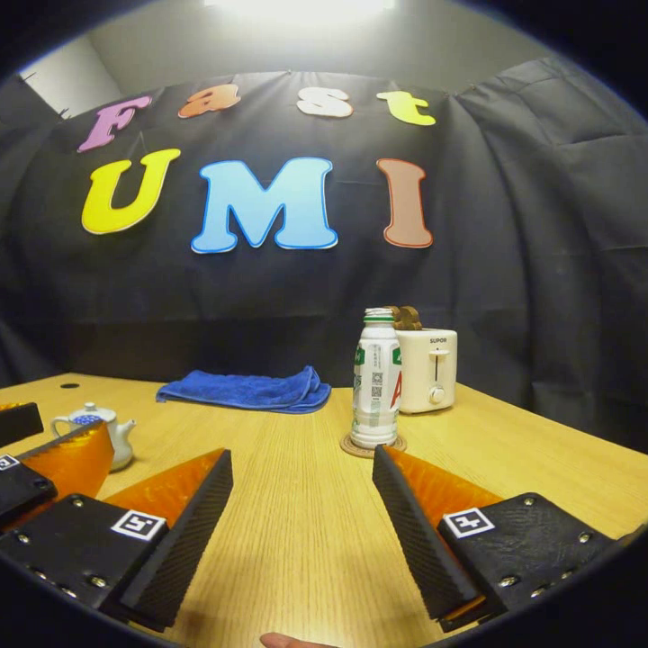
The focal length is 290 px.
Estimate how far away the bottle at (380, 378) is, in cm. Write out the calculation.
Real span: about 5.9 cm
Opposite edges: (354, 377), (401, 379)
Apparent span = sqrt((401 - 354)^2 + (379 - 377)^2) = 47 px
Depth = focal length * real span / apparent span = 290 * 5.9 / 47 = 36.4 cm
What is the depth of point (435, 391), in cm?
44.7
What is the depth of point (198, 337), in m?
0.678
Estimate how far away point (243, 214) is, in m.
0.646
